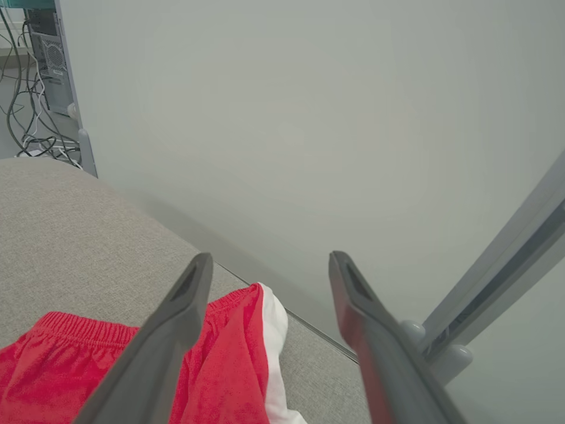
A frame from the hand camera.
the spot at pixel x=161, y=234 camera distance (inches) ... 13.6
estimated depth of the spot at pixel x=9, y=223 (inches) ... 11.8
closer one (the spot at pixel x=396, y=358, the spot at pixel x=99, y=235) ... spot at pixel x=396, y=358
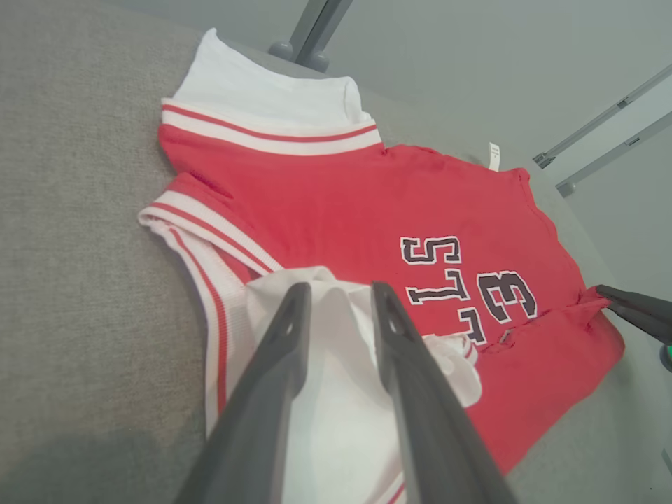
the spot at pixel x=260, y=203 camera distance (inches) ... 7.1
estimated depth of the spot at pixel x=662, y=323 (inches) ... 11.5
closer one (the spot at pixel x=324, y=106, the spot at pixel x=13, y=246) ... spot at pixel x=13, y=246
